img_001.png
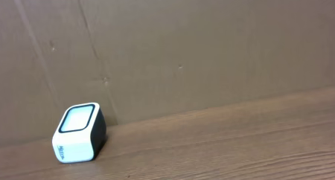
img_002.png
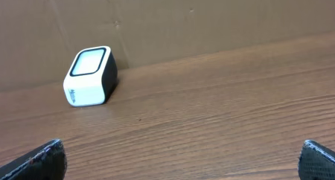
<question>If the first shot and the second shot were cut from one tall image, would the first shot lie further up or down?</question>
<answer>up</answer>
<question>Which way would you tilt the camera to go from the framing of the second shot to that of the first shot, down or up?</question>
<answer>up</answer>
